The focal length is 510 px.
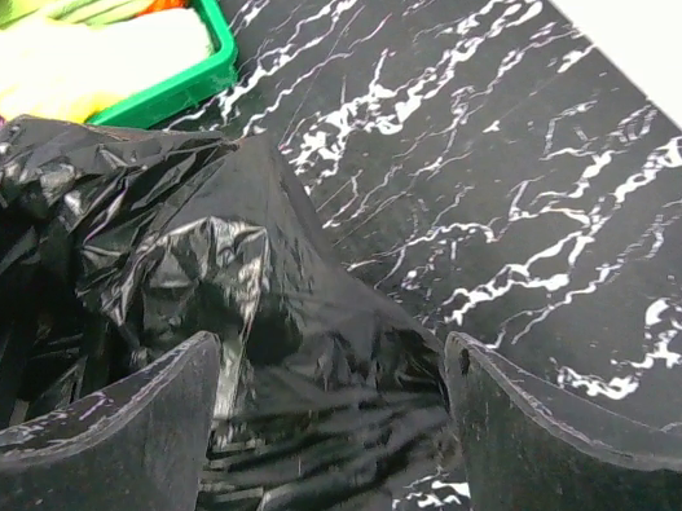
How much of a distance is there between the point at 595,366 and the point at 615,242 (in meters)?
0.115

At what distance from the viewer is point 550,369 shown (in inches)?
17.61

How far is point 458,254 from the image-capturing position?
47.7cm

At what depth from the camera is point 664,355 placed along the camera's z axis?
1.440 ft

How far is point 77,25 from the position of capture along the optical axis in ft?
1.602

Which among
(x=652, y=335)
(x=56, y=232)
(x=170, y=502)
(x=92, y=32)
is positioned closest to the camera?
(x=170, y=502)

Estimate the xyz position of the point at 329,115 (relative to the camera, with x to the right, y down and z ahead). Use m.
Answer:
(-0.012, -0.141, 0.519)

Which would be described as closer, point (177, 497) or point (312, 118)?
point (177, 497)

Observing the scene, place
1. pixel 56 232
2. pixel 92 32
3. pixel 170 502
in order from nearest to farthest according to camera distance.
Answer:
1. pixel 170 502
2. pixel 56 232
3. pixel 92 32

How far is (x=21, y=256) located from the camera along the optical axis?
0.635ft

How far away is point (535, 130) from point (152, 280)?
42.1 cm

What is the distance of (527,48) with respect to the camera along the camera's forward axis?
509 mm

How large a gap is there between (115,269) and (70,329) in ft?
0.174

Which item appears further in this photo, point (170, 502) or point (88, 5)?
point (88, 5)

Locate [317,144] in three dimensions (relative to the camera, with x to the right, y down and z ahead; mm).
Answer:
(-23, -111, 514)

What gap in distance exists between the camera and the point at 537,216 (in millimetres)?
476

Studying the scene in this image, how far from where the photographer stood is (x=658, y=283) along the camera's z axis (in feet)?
1.482

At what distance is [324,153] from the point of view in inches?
20.15

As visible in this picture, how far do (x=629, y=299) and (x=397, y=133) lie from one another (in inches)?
10.40

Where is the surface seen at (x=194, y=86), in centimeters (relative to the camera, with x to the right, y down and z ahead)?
(-14.3, -16.6, 50.3)

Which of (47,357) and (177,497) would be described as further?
(47,357)

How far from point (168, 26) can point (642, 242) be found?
1.591 ft

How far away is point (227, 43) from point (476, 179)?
0.267m
